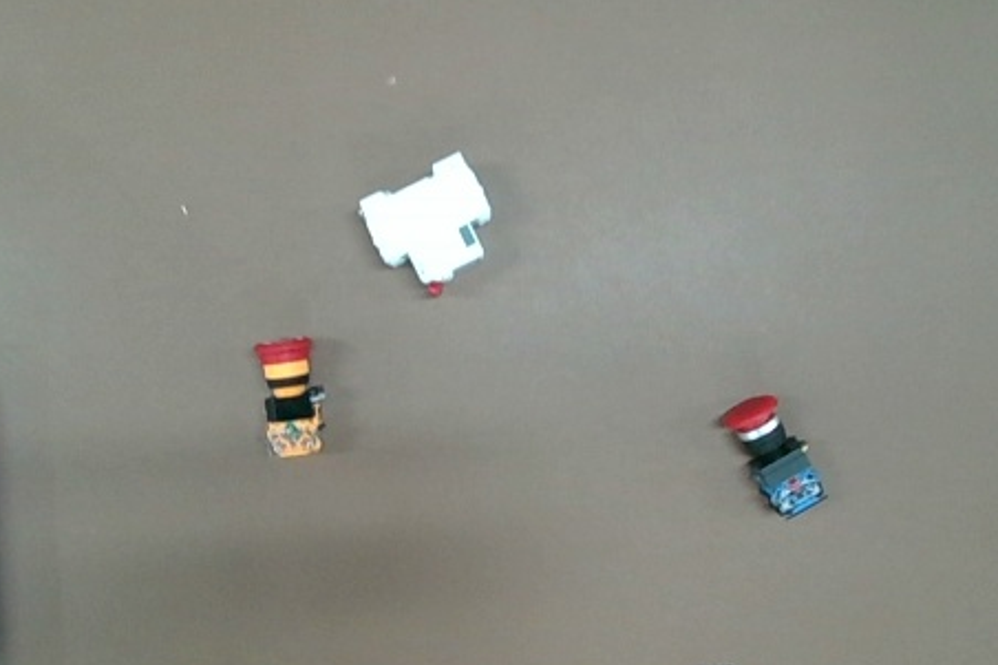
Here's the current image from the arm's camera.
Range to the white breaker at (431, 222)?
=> 54.9 cm
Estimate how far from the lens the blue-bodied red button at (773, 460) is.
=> 57.0 cm
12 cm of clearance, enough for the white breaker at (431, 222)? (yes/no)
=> yes
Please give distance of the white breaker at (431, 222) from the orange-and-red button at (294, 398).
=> 14.7 cm
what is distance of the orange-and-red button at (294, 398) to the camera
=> 56.5 cm
